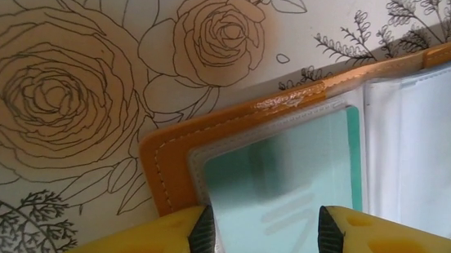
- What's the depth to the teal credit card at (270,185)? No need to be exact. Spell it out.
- four inches
